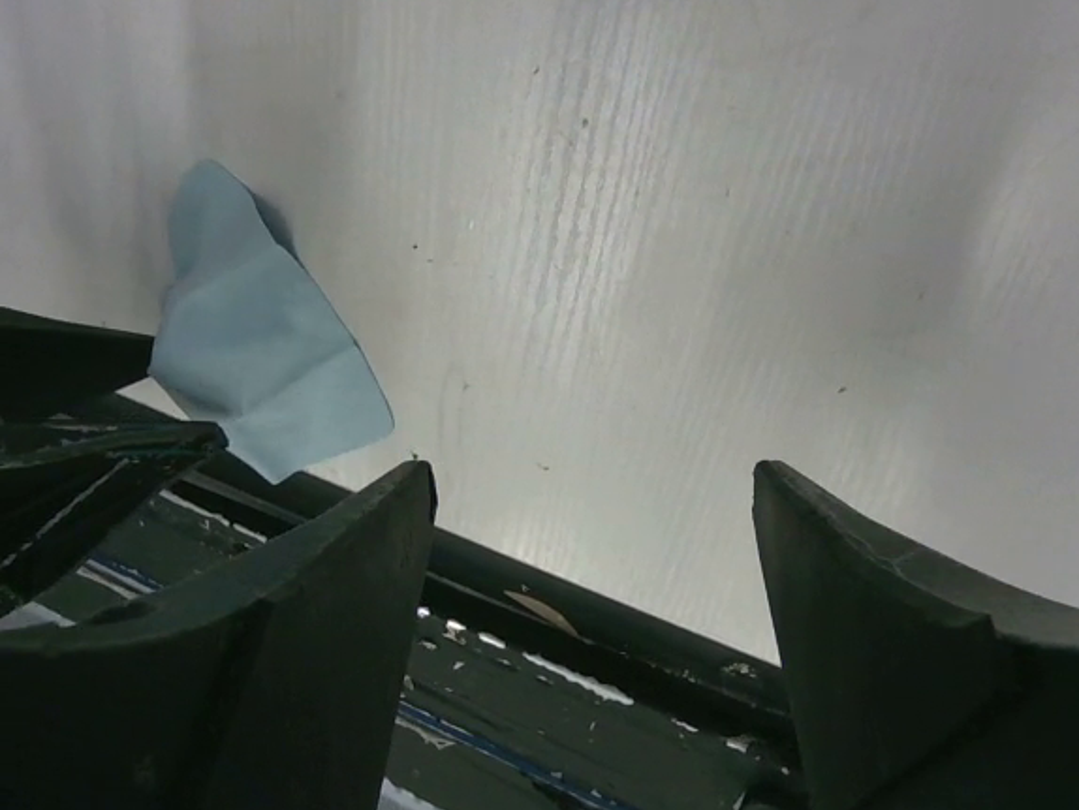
What would you say the width of the light blue cleaning cloth near 256,356 is, in m? A rough figure will do. Answer in JSON. Answer: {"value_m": 0.10}
Tell me the distance between the camera and the light blue cleaning cloth near 256,356. [m] A rough figure will do. Answer in JSON. Answer: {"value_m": 0.29}
